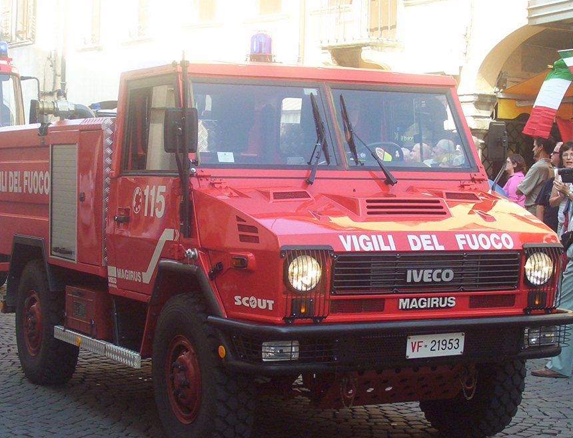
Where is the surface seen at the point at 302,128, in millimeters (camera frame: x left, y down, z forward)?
(-98, -569, 6077)

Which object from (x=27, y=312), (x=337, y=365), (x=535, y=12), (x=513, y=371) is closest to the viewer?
(x=337, y=365)

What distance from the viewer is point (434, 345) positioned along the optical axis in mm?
5201

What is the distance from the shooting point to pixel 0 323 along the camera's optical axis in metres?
10.7

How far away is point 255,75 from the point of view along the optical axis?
6153 millimetres

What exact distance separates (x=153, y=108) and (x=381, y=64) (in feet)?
38.8

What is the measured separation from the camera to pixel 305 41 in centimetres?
1968

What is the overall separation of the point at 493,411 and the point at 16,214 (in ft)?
14.6

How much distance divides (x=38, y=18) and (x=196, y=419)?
79.7 feet

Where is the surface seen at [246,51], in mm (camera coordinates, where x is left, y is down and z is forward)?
(861, -3586, 20691)

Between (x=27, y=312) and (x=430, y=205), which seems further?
(x=27, y=312)

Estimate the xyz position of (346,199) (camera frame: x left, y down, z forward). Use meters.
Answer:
(-0.35, -0.11, 5.58)

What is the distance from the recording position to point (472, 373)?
5680mm

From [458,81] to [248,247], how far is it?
12396 mm

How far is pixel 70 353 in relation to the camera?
24.7 feet

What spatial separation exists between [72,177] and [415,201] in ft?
9.04

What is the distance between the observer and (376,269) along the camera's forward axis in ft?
16.6

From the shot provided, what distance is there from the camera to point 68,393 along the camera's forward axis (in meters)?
7.43

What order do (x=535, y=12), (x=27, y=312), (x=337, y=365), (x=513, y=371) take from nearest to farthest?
(x=337, y=365)
(x=513, y=371)
(x=27, y=312)
(x=535, y=12)

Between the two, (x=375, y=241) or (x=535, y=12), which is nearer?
(x=375, y=241)

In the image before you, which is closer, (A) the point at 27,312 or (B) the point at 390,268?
(B) the point at 390,268

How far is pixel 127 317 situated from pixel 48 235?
1.21 m

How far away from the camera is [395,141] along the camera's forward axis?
631cm
